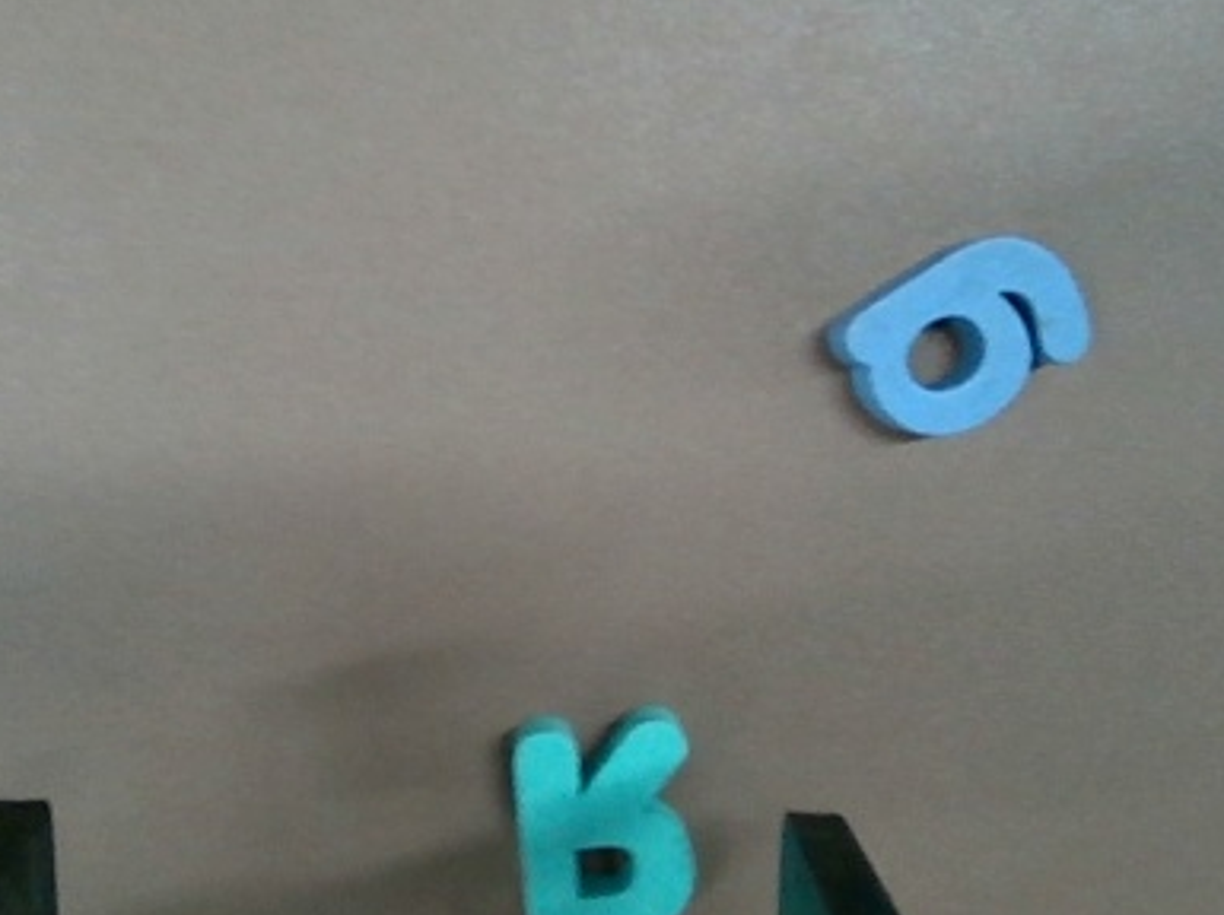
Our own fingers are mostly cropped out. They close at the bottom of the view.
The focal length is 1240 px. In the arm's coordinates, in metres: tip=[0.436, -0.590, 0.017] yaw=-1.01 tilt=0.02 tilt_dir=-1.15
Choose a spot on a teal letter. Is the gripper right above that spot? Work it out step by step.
Teal letter: pixel (602, 827)
Going straight down, the gripper lands at: (425, 799)
Gap right in the picture ≈ 0.026 m
Gap up in the picture ≈ -0.001 m
Picture right, in the arm's axes = (cos(yaw), sin(yaw)) = (cos(-1.01), sin(-1.01)) = (0.532, -0.847)
Picture up, in the arm's axes = (-sin(yaw), cos(yaw)) = (0.847, 0.532)
Move = gap right × picture right + gap up × picture up = 0.026 × (0.532, -0.847) + (-0.001) × (0.847, 0.532) = (0.013, -0.023) m
Goal = tip + move = (0.436, -0.590) + (0.013, -0.023) = (0.449, -0.613) m
Length of the move = √(0.013² + (-0.023)²) = 0.026 m
Lined up (within 0.02 m)? 0.026 ≥ 0.02, so no
